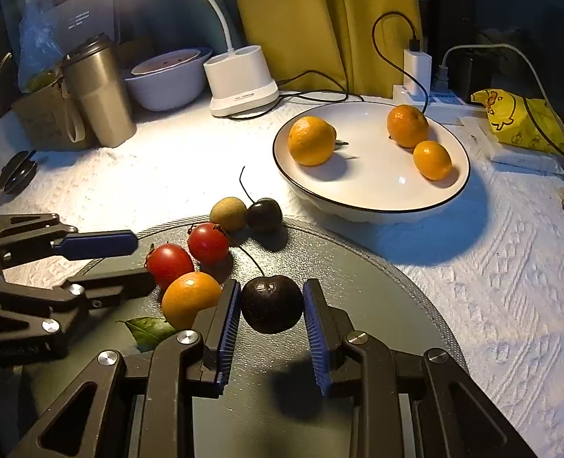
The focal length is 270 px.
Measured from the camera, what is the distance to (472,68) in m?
0.23

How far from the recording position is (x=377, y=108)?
0.871ft

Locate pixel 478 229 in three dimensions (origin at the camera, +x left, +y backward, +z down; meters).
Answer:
(-0.157, -0.174, 0.003)

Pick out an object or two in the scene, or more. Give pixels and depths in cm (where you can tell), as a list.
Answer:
- white plate (371,203)
- dark cherry (271,309): 10.8 cm
- round grey board (384,280): 15.9 cm

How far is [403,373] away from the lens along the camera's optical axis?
64 millimetres

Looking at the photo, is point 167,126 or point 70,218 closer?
point 70,218

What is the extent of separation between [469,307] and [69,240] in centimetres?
25.7

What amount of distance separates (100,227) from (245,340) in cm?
18.7

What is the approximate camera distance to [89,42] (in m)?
0.23

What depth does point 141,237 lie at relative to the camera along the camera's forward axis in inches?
8.11

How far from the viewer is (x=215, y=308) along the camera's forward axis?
0.10 m

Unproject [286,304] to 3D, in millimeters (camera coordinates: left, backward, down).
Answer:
(-2, -109, 32)

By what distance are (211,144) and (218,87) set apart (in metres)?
0.12

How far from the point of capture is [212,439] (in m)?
0.10

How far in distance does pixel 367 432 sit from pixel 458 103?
1.219ft

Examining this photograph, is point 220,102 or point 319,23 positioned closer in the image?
point 319,23

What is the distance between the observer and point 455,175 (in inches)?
7.69

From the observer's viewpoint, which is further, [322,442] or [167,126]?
[167,126]
